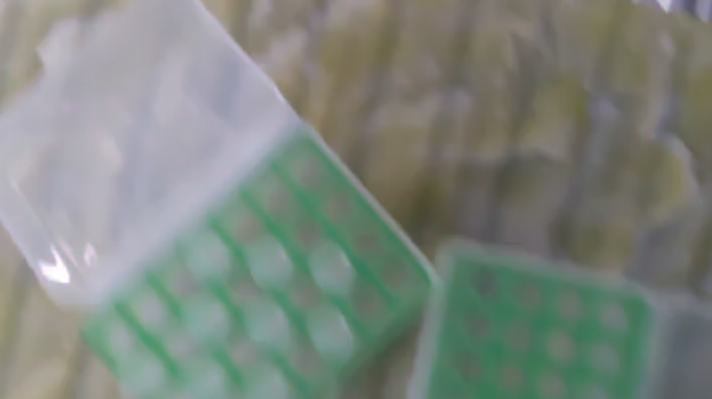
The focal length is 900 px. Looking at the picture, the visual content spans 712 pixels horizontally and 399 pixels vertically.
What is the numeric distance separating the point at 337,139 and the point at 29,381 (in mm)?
214

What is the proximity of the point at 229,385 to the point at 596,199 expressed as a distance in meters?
0.239

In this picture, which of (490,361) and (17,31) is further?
(17,31)

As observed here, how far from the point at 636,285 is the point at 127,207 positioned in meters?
0.284

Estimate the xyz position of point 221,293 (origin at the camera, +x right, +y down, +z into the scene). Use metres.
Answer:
(-0.054, 0.038, 0.366)

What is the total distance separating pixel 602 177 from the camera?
0.498 meters

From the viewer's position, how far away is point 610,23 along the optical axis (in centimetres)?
50.0

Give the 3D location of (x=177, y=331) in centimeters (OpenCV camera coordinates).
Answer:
(-7.1, 5.3, 36.7)

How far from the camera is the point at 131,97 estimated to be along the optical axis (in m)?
0.507

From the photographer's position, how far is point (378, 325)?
36.6 centimetres

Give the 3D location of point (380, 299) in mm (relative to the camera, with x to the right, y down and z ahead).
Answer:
(10, 41, 367)

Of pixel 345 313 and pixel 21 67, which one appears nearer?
pixel 345 313

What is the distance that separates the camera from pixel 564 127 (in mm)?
500

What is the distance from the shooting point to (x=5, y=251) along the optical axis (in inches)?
19.99

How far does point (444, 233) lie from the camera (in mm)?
500

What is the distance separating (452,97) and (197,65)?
0.141 meters

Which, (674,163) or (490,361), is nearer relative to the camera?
(490,361)

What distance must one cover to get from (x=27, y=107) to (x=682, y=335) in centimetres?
36.8

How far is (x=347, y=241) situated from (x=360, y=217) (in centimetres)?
1.1

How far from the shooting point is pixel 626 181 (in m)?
0.497

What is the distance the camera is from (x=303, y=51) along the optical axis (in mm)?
505
